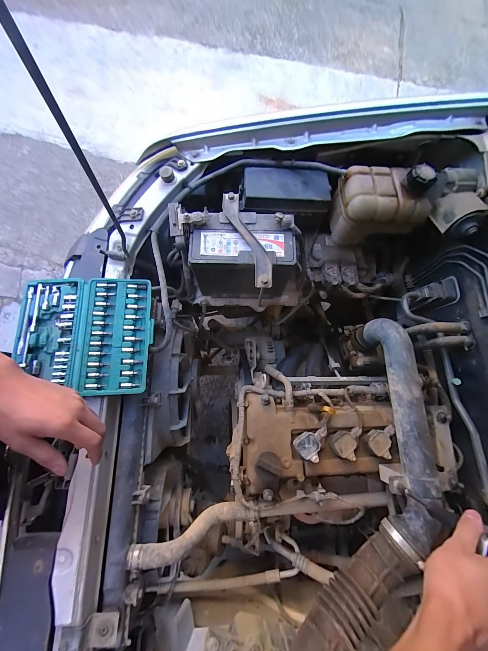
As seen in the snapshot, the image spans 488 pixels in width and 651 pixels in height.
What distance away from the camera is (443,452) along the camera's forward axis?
0.51 meters

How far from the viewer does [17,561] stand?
1.379ft

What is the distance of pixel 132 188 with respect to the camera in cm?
58.6

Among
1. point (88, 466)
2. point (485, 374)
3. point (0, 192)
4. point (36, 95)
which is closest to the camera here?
point (88, 466)

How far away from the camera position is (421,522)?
1.505 ft

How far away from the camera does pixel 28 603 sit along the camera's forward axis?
0.40 meters

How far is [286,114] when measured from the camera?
0.55 m

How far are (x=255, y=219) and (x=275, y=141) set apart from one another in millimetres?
202

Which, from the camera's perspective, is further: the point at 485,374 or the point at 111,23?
the point at 111,23

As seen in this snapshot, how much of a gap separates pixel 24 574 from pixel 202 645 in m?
0.38

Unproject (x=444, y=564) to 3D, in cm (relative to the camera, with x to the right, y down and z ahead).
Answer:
(22.8, 27.1, 28.6)

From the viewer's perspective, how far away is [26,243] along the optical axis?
1.54 m

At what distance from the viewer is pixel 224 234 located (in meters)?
0.54

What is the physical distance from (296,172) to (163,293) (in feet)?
1.41

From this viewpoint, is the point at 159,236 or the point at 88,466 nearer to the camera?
the point at 88,466

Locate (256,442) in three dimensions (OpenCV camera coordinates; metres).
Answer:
(0.027, 0.251, 0.540)

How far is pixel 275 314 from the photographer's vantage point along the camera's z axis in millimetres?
971

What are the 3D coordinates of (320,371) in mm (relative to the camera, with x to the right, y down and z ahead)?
(223, 134, 739)

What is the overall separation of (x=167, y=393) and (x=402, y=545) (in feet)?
1.73

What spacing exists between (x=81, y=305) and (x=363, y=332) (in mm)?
639

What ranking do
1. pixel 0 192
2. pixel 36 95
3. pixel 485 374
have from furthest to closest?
pixel 0 192, pixel 36 95, pixel 485 374

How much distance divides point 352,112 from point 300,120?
11.9 centimetres

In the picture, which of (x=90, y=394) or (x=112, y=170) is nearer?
(x=90, y=394)
